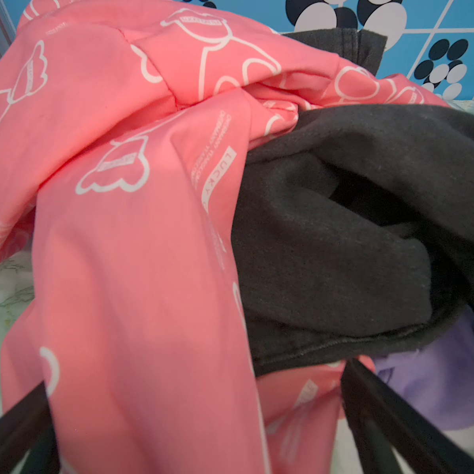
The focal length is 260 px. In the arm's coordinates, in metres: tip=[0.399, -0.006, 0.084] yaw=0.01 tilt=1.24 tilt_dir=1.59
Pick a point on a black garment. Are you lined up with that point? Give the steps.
Black garment: pixel (347, 246)
Going straight down, the gripper lands at: (208, 417)
Offset right in the image ~ 0.061 m
Offset up in the image ~ 0.044 m
Image right, in the arm's axes = (cos(yaw), sin(yaw)) = (cos(0.01), sin(0.01)) = (1.000, 0.010)
Image up, in the arm's axes = (-sin(yaw), cos(yaw)) = (-0.010, 1.000)
Move = offset right * image right + offset up * image up = 0.061 * (1.000, 0.010) + 0.044 * (-0.010, 1.000) = (0.061, 0.045) m
Goal = tip + move = (0.399, -0.006) + (0.061, 0.045) = (0.460, 0.039) m
Distance to move = sqrt(0.061**2 + 0.045**2) = 0.076 m
Lined up (within 0.02 m)? 0.076 >= 0.02, so no
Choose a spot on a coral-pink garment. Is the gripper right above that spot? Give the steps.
Coral-pink garment: pixel (122, 205)
Going straight down, the gripper lands at: (208, 417)
Offset right in the image ~ -0.026 m
Offset up in the image ~ 0.033 m
Image right, in the arm's axes = (cos(yaw), sin(yaw)) = (cos(0.01), sin(0.01)) = (1.000, 0.010)
Image up, in the arm's axes = (-sin(yaw), cos(yaw)) = (-0.010, 1.000)
Move = offset right * image right + offset up * image up = -0.026 * (1.000, 0.010) + 0.033 * (-0.010, 1.000) = (-0.026, 0.033) m
Goal = tip + move = (0.399, -0.006) + (-0.026, 0.033) = (0.373, 0.027) m
Distance to move = sqrt((-0.026)**2 + 0.033**2) = 0.042 m
Lined up (within 0.02 m)? 0.042 >= 0.02, so no
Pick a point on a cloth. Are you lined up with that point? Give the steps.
Cloth: pixel (442, 378)
Going straight down, the gripper lands at: (208, 417)
Offset right in the image ~ 0.129 m
Offset up in the image ~ 0.014 m
Image right, in the arm's axes = (cos(yaw), sin(yaw)) = (cos(0.01), sin(0.01)) = (1.000, 0.010)
Image up, in the arm's axes = (-sin(yaw), cos(yaw)) = (-0.010, 1.000)
Move = offset right * image right + offset up * image up = 0.129 * (1.000, 0.010) + 0.014 * (-0.010, 1.000) = (0.129, 0.015) m
Goal = tip + move = (0.399, -0.006) + (0.129, 0.015) = (0.528, 0.009) m
Distance to move = sqrt(0.129**2 + 0.015**2) = 0.130 m
Lined up (within 0.02 m)? 0.130 >= 0.02, so no
